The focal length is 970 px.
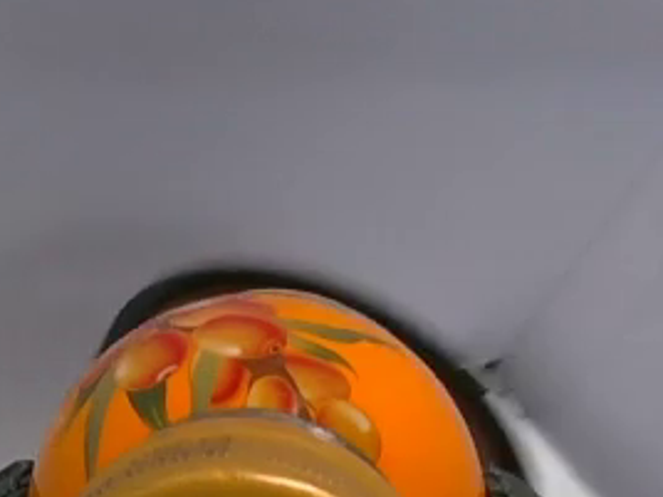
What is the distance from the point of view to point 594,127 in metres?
0.726

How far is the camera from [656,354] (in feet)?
2.744

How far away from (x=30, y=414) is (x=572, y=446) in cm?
54.5

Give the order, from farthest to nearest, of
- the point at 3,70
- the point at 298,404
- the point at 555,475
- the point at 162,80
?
the point at 555,475 → the point at 162,80 → the point at 3,70 → the point at 298,404

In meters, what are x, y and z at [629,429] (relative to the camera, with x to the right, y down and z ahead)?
(0.266, 0.161, 0.861)

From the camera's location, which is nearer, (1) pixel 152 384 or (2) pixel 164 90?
(1) pixel 152 384

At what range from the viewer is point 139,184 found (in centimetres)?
46.9

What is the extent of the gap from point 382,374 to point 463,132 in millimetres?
501

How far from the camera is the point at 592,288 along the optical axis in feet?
2.872

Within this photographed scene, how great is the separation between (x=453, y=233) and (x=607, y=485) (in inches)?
13.01

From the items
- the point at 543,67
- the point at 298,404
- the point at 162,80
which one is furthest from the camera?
the point at 543,67

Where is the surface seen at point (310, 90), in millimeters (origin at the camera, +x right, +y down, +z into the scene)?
(-11, -79, 505)

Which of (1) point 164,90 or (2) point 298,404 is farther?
(1) point 164,90

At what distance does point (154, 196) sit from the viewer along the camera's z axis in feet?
1.588

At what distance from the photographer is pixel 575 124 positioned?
70.7cm

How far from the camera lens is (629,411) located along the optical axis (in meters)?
0.859

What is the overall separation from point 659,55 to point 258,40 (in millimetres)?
368

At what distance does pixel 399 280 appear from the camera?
27.72 inches

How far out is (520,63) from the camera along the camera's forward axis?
1.998 ft

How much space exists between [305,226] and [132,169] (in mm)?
149

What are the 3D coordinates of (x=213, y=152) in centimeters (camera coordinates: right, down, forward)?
(-5.8, -4.7, 48.9)

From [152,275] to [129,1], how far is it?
0.169 meters
